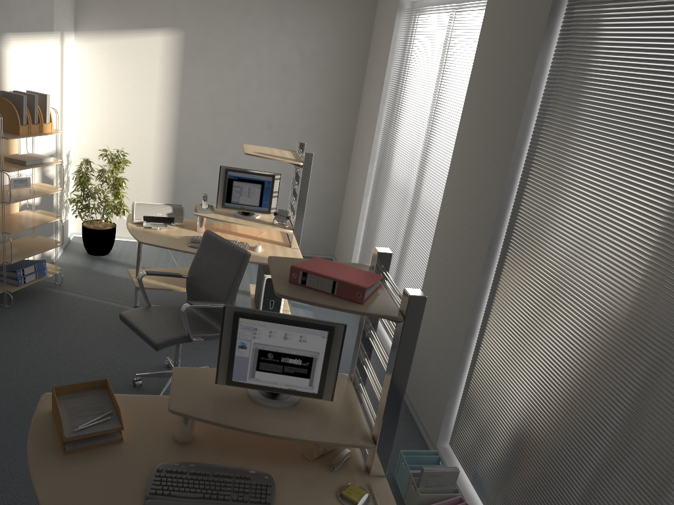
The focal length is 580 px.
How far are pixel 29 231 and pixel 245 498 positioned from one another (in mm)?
4147

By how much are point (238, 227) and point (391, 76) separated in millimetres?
2116

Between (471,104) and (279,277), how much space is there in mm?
2079

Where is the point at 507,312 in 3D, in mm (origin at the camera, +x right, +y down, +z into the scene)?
(951, 333, 3264)

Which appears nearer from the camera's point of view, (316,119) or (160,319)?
(160,319)

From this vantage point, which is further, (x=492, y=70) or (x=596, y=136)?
(x=492, y=70)

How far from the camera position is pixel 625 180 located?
244 centimetres

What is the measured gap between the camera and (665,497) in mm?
2100

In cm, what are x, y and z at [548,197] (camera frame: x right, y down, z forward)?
(107, -28, 296)

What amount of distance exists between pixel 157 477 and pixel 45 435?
0.54m

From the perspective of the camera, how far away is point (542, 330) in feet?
9.56

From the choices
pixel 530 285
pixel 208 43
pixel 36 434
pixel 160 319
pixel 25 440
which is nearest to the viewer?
pixel 36 434

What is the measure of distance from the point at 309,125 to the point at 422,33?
173 cm

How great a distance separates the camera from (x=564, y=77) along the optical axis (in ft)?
9.58

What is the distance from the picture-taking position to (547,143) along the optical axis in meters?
3.02

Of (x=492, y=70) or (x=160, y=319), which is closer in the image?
(x=492, y=70)

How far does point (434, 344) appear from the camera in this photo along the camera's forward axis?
401 centimetres

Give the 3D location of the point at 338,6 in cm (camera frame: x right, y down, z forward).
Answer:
(2, -260, 616)

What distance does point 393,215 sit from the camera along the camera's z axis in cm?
530

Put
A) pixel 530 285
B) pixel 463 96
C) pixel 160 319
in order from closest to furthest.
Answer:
1. pixel 530 285
2. pixel 160 319
3. pixel 463 96

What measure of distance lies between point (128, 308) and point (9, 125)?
5.65 ft

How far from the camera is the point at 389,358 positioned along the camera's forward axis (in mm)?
2332

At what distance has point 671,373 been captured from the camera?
2.12 m
